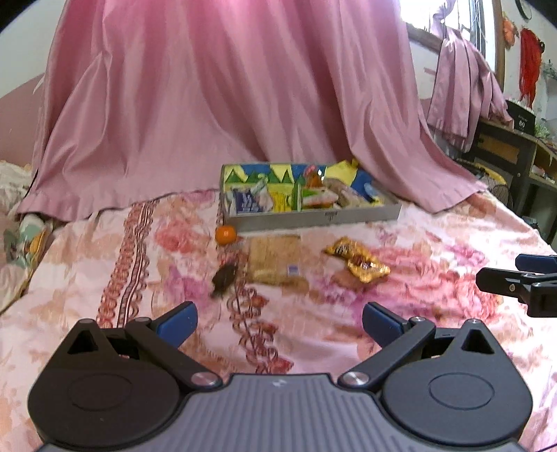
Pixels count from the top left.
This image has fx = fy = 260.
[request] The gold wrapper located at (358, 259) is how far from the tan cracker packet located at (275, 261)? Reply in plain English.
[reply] A string stretched from the tan cracker packet located at (275, 261) to the gold wrapper located at (358, 259) would measure 4.9 in.
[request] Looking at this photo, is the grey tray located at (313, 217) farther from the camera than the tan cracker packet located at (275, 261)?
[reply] yes
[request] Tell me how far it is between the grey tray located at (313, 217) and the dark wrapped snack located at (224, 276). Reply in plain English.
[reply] The vector from the grey tray located at (313, 217) to the dark wrapped snack located at (224, 276) has a length of 7.6 in.
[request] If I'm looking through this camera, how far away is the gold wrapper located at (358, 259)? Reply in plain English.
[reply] In this image, the depth of the gold wrapper located at (358, 259) is roughly 14.6 in.
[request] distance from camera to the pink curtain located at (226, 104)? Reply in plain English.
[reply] The distance from the camera to the pink curtain located at (226, 104) is 23.2 in.
